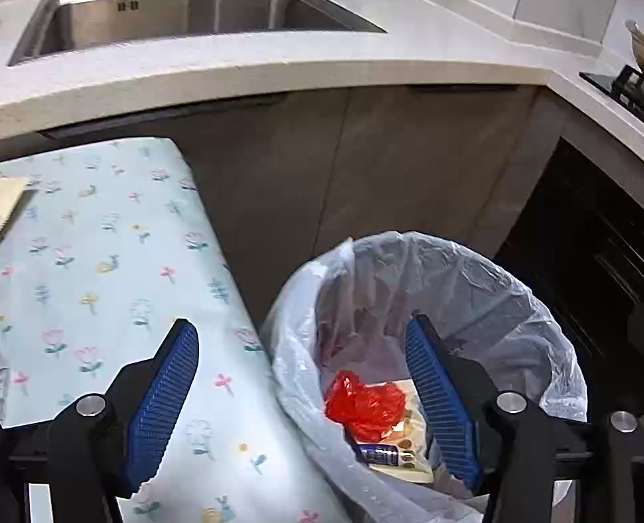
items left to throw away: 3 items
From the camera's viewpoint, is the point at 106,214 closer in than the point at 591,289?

yes

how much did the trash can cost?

i can't tell its price from the photo.

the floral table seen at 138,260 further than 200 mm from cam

yes

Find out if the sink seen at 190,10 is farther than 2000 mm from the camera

no

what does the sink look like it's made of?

metal, probably stainless steel

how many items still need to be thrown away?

3 items

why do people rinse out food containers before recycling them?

rinsing removes food residue that could smell, attract pests or spoil other recyclables.

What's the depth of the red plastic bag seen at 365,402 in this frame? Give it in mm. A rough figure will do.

Roughly 436 mm.

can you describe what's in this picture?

a gripper's two blue-padded fingers are in a kitchen, near a flower-patterned surface and a lined trash bin with some rubbish in it, with a counter and sink behind.

